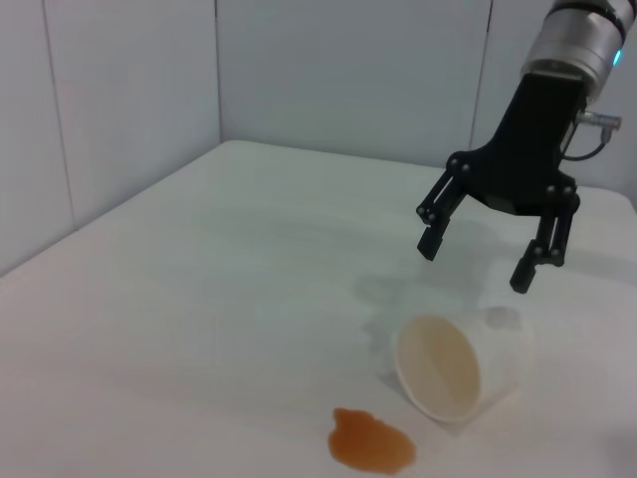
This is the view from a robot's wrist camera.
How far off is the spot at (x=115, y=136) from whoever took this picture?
Looks like 674 mm.
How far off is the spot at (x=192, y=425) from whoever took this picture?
Looks like 390 mm.
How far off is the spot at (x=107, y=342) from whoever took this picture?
Looks like 463 mm.
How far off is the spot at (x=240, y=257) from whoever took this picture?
Looks like 601 mm.
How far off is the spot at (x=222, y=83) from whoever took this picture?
Looks like 896 mm.
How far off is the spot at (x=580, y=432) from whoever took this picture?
Looks like 409 mm.
